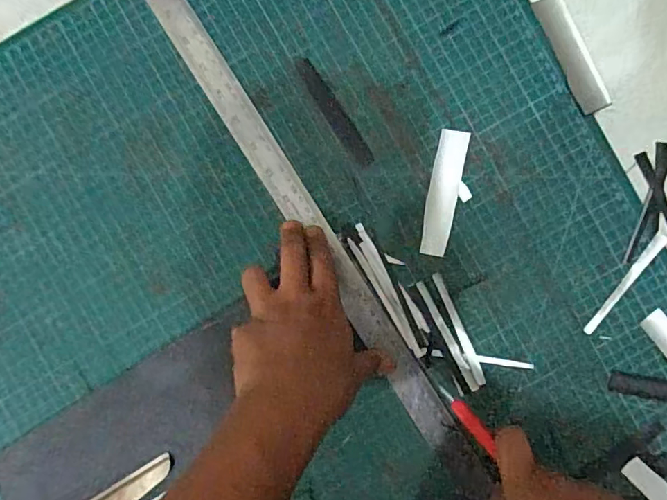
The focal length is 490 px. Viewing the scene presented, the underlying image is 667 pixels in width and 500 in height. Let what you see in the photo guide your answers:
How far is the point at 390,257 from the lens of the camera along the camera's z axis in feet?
1.32

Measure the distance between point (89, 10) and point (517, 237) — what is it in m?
0.40

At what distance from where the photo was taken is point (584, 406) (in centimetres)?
39.3

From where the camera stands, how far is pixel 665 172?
386 mm

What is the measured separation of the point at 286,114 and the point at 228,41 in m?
0.08

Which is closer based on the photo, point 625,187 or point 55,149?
point 625,187

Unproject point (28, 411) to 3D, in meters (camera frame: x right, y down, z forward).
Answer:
(-0.258, 0.138, 0.436)

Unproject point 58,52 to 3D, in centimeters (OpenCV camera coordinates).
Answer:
(-22.4, -16.2, 42.0)

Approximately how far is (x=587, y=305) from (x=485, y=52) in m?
0.22

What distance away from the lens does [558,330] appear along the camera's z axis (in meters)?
0.39

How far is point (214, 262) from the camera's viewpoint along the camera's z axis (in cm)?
41.5

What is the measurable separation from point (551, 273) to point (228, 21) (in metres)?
0.33

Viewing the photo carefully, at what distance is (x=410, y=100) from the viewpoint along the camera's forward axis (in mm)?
399

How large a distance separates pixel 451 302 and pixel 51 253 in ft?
1.10

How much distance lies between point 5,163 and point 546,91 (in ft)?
1.47

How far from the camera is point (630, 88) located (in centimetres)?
38.3

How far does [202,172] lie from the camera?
0.41m

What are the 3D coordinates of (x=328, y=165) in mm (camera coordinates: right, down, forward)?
(-3, -69, 405)

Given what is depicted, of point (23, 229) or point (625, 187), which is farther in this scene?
point (23, 229)

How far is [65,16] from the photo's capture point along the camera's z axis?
420 mm
